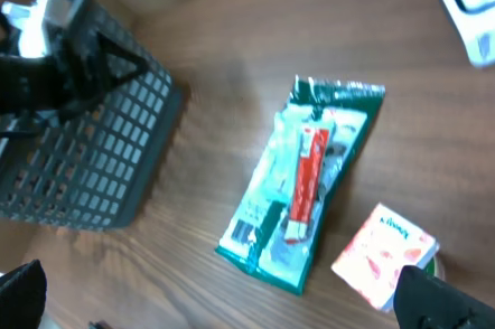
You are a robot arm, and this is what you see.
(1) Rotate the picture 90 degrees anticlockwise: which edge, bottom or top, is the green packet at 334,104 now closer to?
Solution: Top
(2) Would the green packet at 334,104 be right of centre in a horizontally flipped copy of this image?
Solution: No
